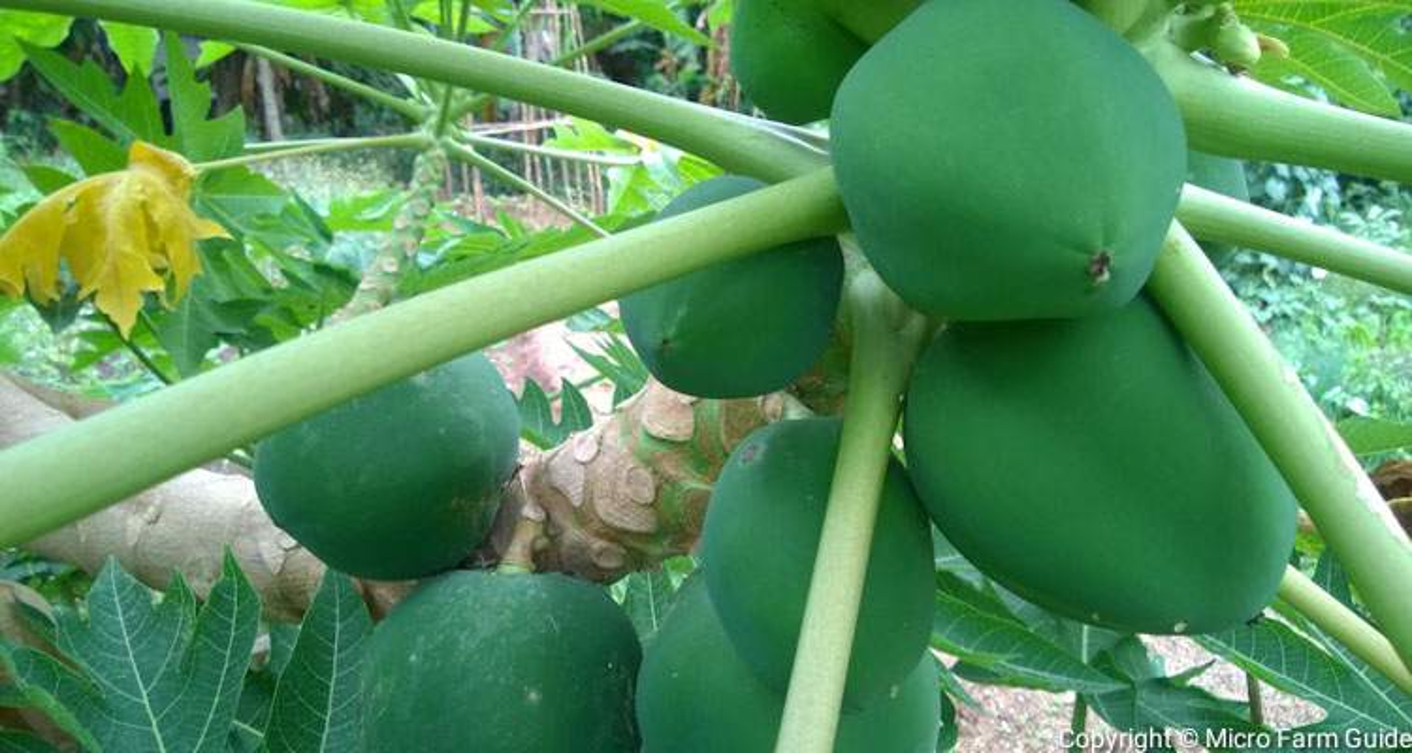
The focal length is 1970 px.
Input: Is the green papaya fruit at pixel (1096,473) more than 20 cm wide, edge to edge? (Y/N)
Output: N.
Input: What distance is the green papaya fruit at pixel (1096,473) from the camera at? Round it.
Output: 85 cm.
